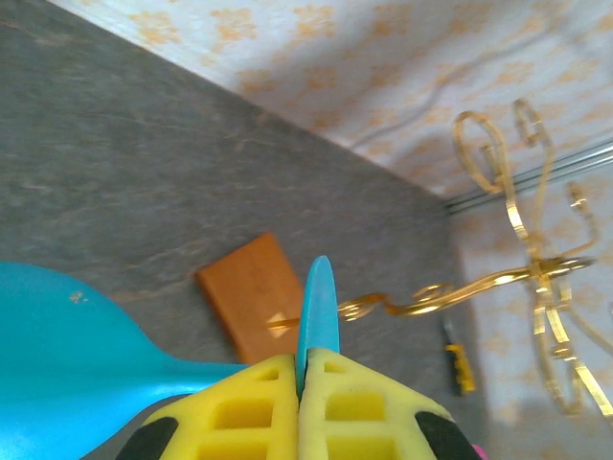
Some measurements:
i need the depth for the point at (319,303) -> 11.8 centimetres
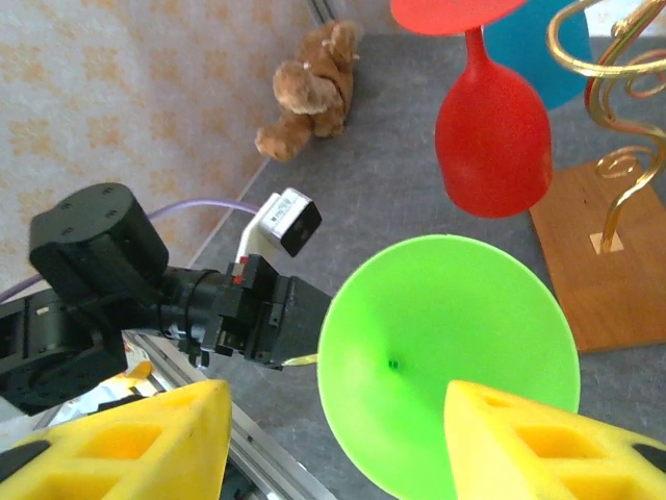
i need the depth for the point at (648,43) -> 54.2 centimetres
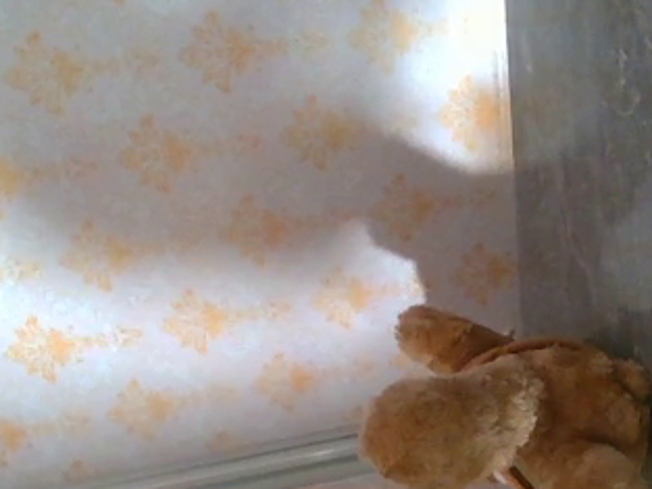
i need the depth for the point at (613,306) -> 50.5 centimetres
